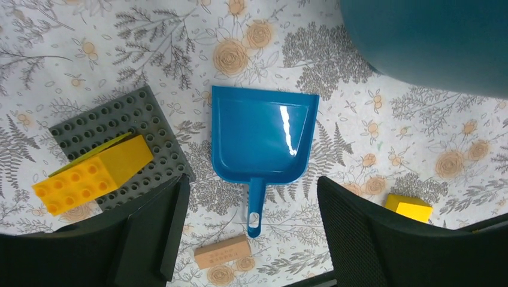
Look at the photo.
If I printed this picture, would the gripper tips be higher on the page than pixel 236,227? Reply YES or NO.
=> YES.
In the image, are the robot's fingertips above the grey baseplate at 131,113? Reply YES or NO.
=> NO.
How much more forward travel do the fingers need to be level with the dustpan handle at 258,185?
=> About 8.8 cm.
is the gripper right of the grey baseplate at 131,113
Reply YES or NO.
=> YES.
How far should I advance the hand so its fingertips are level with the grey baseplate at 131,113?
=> About 13.7 cm.
